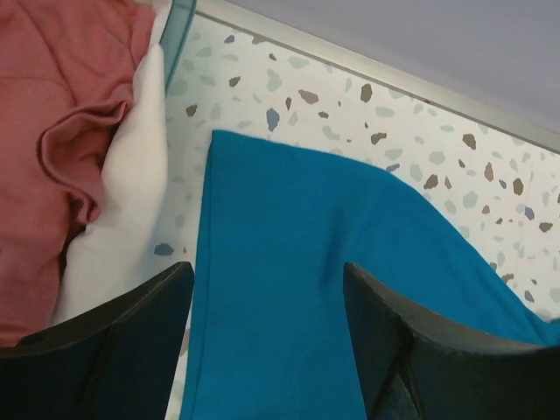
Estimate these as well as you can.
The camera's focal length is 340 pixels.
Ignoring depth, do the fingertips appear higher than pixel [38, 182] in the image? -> No.
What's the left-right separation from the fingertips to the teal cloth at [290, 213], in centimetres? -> Approximately 1.4 cm right.
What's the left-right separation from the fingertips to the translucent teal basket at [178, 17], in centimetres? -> Approximately 6.3 cm left.
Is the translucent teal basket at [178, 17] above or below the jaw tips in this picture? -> In the picture, the translucent teal basket at [178, 17] is above the jaw tips.
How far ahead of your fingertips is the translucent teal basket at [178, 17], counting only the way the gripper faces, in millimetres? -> 171 mm more.
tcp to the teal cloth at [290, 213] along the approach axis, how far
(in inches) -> 5.1 in or so.
